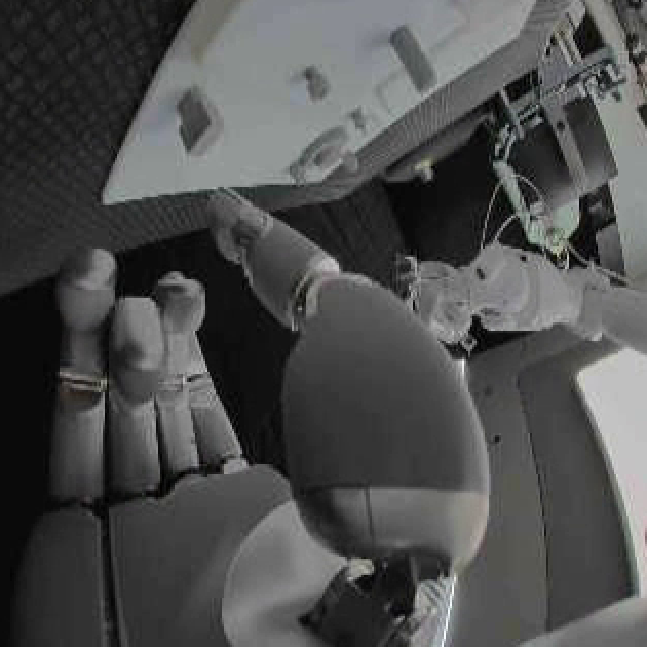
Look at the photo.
1. Identify the one closer to the camera: the spot at (311,46) or the spot at (448,44).
The spot at (311,46)
2. which one is more distant the spot at (91,440) or the spot at (179,194)
The spot at (179,194)
3. From the camera's point of view, is the spot at (83,187) more than 20cm away? Yes or no?
No
